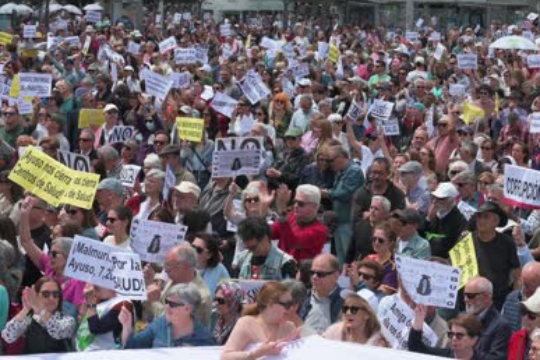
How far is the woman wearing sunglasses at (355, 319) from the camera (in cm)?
1444.8
